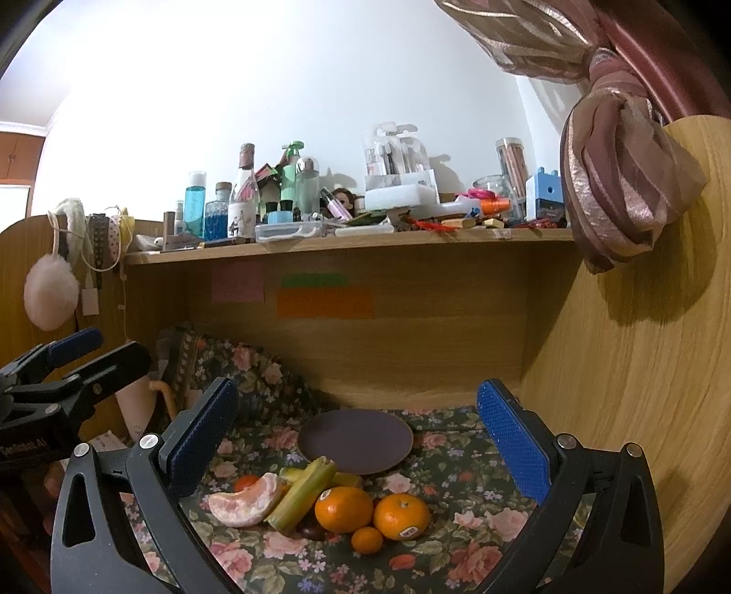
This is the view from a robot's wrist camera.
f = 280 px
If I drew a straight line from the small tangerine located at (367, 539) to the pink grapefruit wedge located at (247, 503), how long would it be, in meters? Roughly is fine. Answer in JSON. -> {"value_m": 0.14}
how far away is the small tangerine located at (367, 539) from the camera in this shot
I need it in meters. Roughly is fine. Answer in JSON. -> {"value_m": 0.21}
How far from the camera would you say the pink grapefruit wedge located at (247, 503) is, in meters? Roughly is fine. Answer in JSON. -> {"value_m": 0.24}
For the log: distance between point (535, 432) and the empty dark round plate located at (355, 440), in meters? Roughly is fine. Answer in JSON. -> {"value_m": 0.43}
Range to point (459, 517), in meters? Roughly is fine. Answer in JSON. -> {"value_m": 0.25}
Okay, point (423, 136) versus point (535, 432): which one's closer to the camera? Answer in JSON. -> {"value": "point (535, 432)"}
